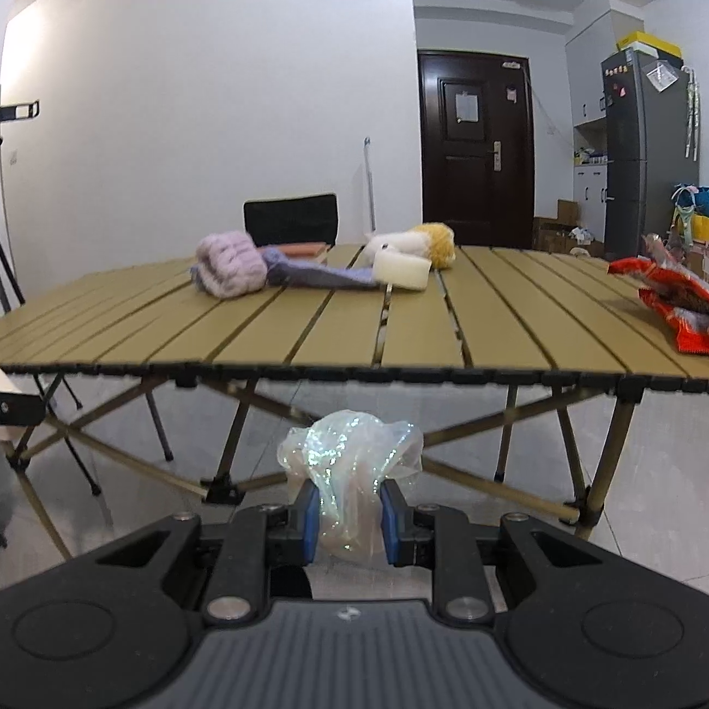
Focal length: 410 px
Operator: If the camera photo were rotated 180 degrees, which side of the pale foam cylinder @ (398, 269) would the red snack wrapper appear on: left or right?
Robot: left
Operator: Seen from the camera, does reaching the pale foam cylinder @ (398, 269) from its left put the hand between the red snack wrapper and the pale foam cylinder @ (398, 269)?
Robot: no
